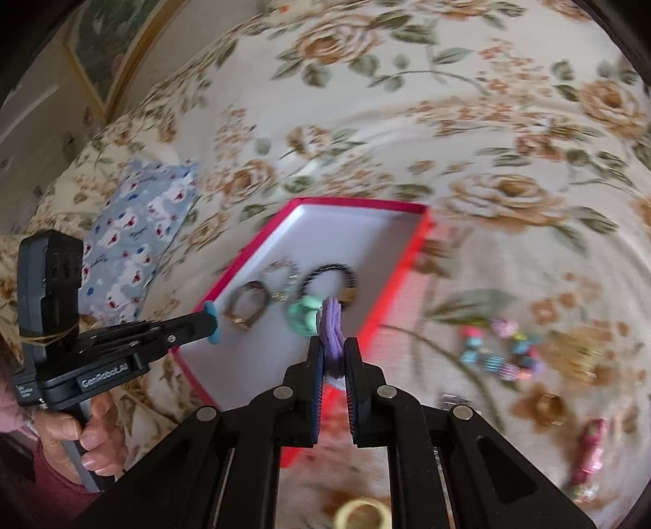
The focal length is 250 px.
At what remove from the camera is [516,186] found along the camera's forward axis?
0.733ft

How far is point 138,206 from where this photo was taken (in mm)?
531

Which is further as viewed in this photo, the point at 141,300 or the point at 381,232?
the point at 141,300

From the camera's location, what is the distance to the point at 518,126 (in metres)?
0.272

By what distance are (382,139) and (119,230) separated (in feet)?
2.232

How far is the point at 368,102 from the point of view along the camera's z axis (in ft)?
1.284

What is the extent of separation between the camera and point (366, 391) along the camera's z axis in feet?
0.249

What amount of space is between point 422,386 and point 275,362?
0.137m

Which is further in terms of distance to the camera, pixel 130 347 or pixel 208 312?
pixel 208 312

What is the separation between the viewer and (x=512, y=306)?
16.2 centimetres

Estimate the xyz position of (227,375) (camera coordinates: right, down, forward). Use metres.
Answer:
(-0.110, 0.102, 0.238)

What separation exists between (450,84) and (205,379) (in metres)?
0.590

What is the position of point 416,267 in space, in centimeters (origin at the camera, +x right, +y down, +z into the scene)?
(8.5, -1.1, 23.6)

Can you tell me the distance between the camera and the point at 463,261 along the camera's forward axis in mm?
212

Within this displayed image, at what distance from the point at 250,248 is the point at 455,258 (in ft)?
0.848

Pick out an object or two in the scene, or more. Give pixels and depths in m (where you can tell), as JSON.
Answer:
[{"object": "silver clip", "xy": [456, 401]}, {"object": "purple hair tie", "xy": [332, 322]}, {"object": "yellow ring", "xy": [362, 515]}, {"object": "gold ring", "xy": [549, 409]}, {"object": "blue patterned pillow", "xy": [134, 244], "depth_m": 0.514}]

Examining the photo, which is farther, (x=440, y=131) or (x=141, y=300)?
(x=141, y=300)

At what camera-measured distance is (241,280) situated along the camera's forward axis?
0.330 meters
